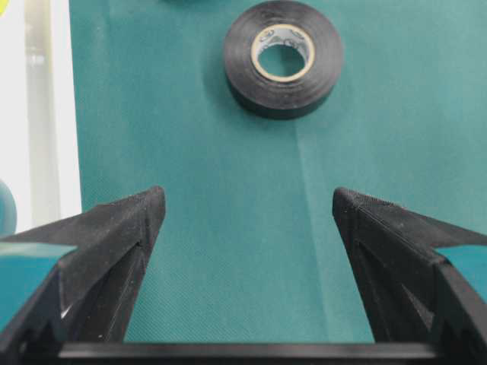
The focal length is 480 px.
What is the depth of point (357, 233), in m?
0.14
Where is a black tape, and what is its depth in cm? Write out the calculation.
Location: (275, 99)
Opposite edges: (224, 59), (342, 59)
Size in the image = 342 - 224 = 118 px
True size ~ 6.9 cm
Distance = focal length * true size / size in the image = 480 * 6.9 / 118 = 28.1 cm
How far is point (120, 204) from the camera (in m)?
0.14
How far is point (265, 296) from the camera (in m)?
0.27
